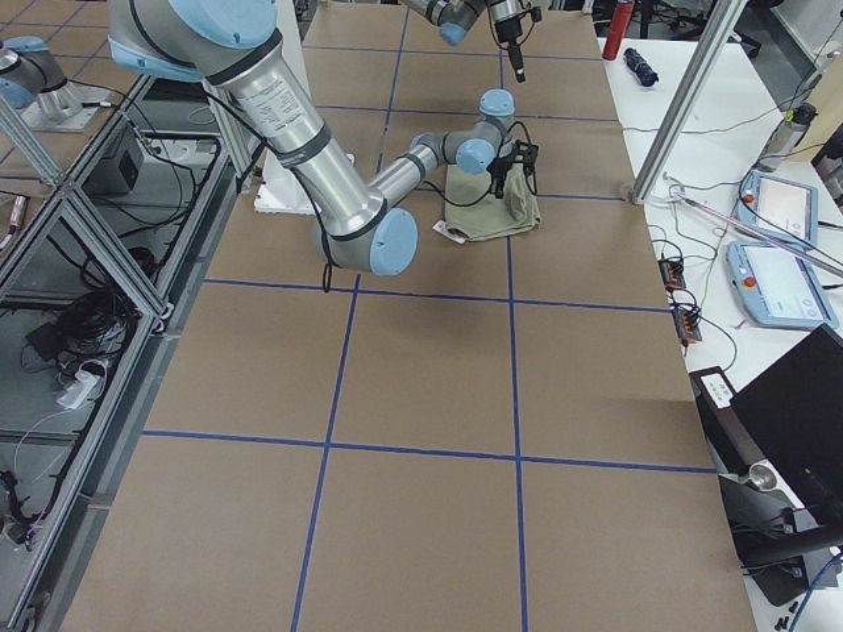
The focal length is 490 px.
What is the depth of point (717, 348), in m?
1.281
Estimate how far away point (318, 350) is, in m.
1.152
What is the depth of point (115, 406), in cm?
186.0
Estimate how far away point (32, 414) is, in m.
1.832
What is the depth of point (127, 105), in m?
1.800
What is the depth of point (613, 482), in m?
0.981
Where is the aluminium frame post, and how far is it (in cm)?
(719, 23), 102.1 cm
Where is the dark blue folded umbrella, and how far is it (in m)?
(646, 74), 1.967 m
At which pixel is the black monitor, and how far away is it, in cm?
(793, 411), 86.7 cm
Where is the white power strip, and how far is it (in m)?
(83, 383), 1.849 m
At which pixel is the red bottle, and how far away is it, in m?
(618, 28), 1.995 m
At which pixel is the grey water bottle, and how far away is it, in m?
(784, 138), 1.572 m
